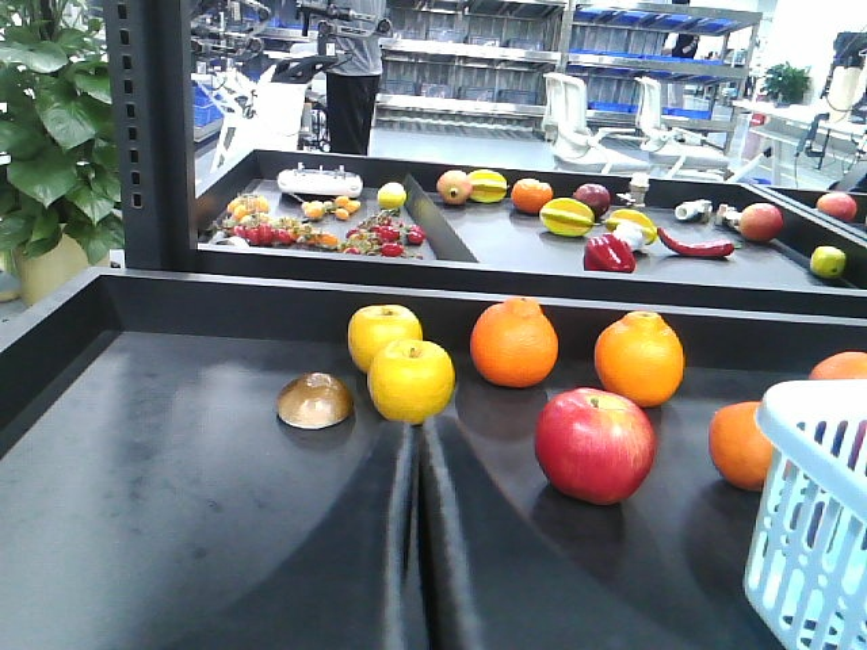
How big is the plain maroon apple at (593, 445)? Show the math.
Actual size ≈ 9.3 cm
Opposite edges: (537, 428), (652, 463)
Apparent size = √((652 - 537)² + (463 - 428)²) = 120 px
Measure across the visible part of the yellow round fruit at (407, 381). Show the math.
Actual size ≈ 8.3 cm
Opposite edges: (367, 381), (454, 381)
Apparent size = 454 - 367 = 87 px
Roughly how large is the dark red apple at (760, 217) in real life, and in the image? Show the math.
Actual size ≈ 7.6 cm
Opposite edges: (760, 203), (760, 241)
Apparent size = 241 - 203 = 38 px
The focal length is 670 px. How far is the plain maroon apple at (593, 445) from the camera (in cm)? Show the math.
Depth = focal length · actual size / apparent size = 670 · 9.3 / 120 = 51.9 cm
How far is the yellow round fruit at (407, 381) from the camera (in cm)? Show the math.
Depth = focal length · actual size / apparent size = 670 · 8.3 / 87 = 63.9 cm
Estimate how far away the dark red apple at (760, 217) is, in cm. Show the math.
Depth = focal length · actual size / apparent size = 670 · 7.6 / 38 = 134.0 cm
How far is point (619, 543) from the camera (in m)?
0.52
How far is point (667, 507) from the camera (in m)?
0.57
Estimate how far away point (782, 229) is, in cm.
141.0
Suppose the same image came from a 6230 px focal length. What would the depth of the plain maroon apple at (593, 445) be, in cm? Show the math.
Depth = focal length · actual size / apparent size = 6230 · 9.3 / 120 = 482.8 cm
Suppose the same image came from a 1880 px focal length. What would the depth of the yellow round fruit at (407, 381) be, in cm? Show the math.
Depth = focal length · actual size / apparent size = 1880 · 8.3 / 87 = 179.4 cm
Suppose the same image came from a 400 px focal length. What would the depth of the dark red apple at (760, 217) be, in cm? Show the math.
Depth = focal length · actual size / apparent size = 400 · 7.6 / 38 = 80.0 cm
